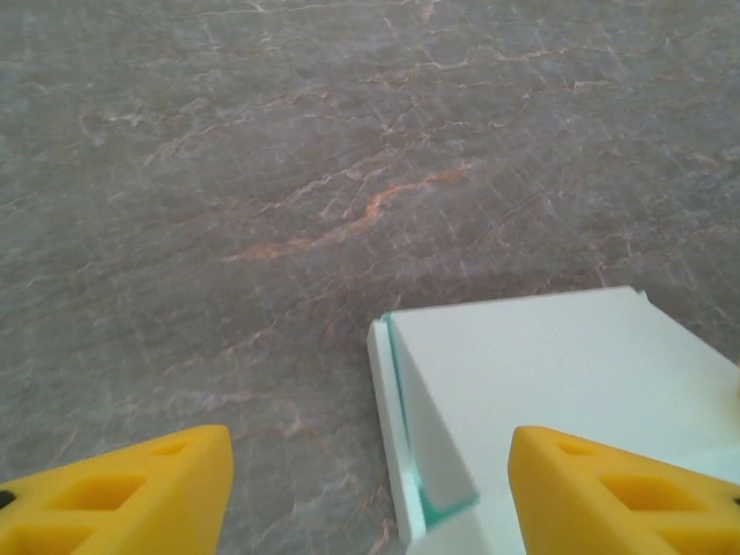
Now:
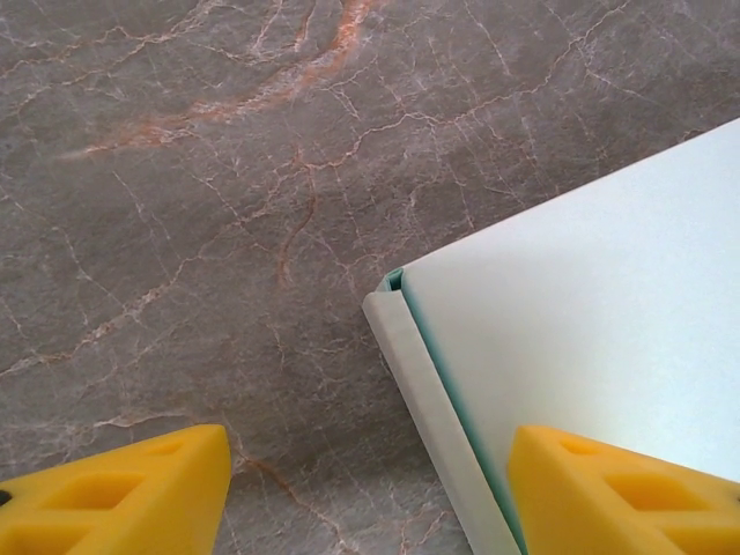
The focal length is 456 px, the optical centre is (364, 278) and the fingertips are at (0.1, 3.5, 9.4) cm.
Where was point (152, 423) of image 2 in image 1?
[253, 400]
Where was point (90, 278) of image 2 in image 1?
[228, 322]
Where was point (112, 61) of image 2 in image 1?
[251, 214]
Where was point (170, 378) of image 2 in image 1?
[265, 377]
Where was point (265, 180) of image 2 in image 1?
[322, 281]
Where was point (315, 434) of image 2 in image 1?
[337, 416]
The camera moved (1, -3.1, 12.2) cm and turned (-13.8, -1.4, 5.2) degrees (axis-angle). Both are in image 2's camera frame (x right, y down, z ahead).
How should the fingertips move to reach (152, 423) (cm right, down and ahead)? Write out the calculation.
Same point in image 1: (253, 400)
Lens distortion: small
Corrected for the turn = (253, 400) rotated by (13.8, 1.4, -5.2) degrees = (275, 296)
Disparity in y = 296 − 423 = -127 px
Pixels from centre = 296 − 278 = 18 px
Depth = (focal length × move down − pixels from centre × move ahead) ÷ disparity = (456 × (-3.1) − 18 × 12.2) ÷ (-127) = (-1413.6 − 219.6) ÷ (-127) = -1633.2 ÷ (-127) = 12.9 cm
Right of the camera = (x − centre x) × depth ÷ focal length = (152 − 364) × 12.9 ÷ 456 = -6.0 cm
Down from the camera = (y − centre y) × depth ÷ focal length = (423 − 278) × 12.9 ÷ 456 = 4.1 cm
From the fingertips = (right, down, depth) − fingertips = (-6.0, 4.1, 12.9) − (0.1, 3.5, 9.4) = (-6.1, 0.6, 3.5) cm
If I closed now, would that point be between the fingertips? no
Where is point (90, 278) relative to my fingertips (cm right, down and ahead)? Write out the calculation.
Same point in image 1: (228, 322)
Lens distortion: small
Corrected for the turn = (228, 322) rotated by (13.8, 1.4, -5.2) degrees = (239, 223)
Disparity in x = 239 − 90 = 149 px
Pixels from centre = 239 − 364 = -125 px
Depth = (focal length × move right − pixels from centre × move ahead) ÷ disparity = (456 × 1 − (-125) × 12.2) ÷ 149 = (456 − (-1525)) ÷ 149 = 1981 ÷ 149 = 13.3 cm
Right of the camera = (x − centre x) × depth ÷ focal length = (90 − 364) × 13.3 ÷ 456 = -8.0 cm
Down from the camera = (y − centre y) × depth ÷ focal length = (278 − 278) × 13.3 ÷ 456 = 0.0 cm
From the fingertips = (right, down, depth) − fingertips = (-8.0, 0.0, 13.3) − (0.1, 3.5, 9.4) = (-8.1, -3.5, 3.9) cm
If I closed now, would that point be between the fingertips? no
